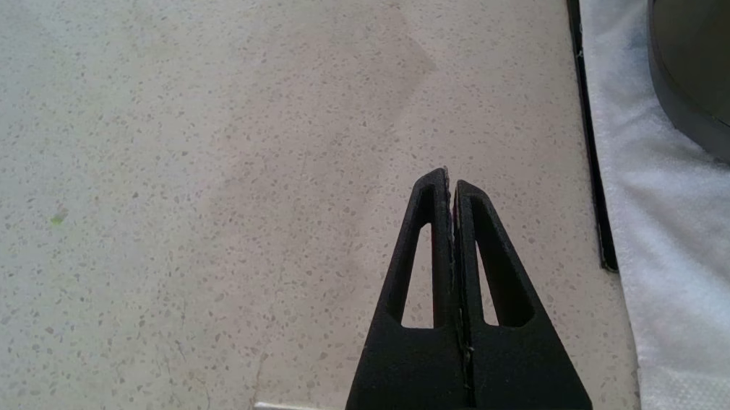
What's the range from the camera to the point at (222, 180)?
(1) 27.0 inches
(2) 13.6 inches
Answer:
(2)
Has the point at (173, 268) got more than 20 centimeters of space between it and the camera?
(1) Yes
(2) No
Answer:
(1)
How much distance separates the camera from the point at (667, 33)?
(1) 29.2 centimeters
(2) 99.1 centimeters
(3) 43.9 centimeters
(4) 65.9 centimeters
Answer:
(1)
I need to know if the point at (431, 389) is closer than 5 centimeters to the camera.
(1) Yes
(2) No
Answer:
(2)
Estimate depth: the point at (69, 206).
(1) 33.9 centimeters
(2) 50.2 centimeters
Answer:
(1)
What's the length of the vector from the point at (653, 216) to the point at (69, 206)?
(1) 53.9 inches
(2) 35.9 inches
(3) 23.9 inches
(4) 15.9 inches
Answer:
(4)
